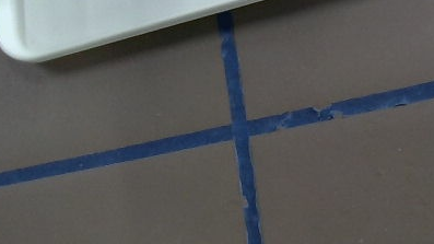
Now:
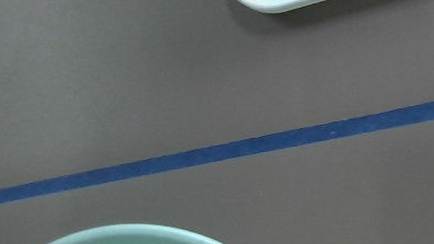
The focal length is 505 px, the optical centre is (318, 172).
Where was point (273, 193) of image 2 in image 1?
[35, 217]
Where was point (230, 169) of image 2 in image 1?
[2, 196]
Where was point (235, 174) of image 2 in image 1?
[6, 201]
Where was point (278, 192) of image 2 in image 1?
[38, 216]
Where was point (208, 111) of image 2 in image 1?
out of view
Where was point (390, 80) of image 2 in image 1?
[126, 122]
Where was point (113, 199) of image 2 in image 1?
out of view
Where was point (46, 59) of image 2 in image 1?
out of view
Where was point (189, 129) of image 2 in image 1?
out of view
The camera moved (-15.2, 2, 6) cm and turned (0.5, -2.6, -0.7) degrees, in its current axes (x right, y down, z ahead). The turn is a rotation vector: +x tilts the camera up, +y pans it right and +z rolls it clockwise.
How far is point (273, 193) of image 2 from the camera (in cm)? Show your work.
Same point in image 1: (35, 217)
Lens distortion: small
Without the rotation = (35, 217) rotated by (-0.5, 2.6, 0.7) degrees = (64, 217)
Shift in x = 64 - 273 = -209 px
Pixels from centre = 64 - 318 = -254 px
Depth = (focal length × move right - pixels from centre × move ahead) / shift = (505 × (-15.2) - (-254) × 6) / (-209) = (-7676 - (-1524)) / (-209) = -6152 / (-209) = 29.4 cm
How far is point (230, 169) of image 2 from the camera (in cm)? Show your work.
Same point in image 1: (2, 196)
Lens distortion: small
Without the rotation = (2, 196) rotated by (-0.5, 2.6, 0.7) degrees = (33, 196)
Shift in x = 33 - 230 = -197 px
Pixels from centre = 33 - 318 = -285 px
Depth = (focal length × move right - pixels from centre × move ahead) / shift = (505 × (-15.2) - (-285) × 6) / (-197) = (-7676 - (-1710)) / (-197) = -5966 / (-197) = 30.3 cm
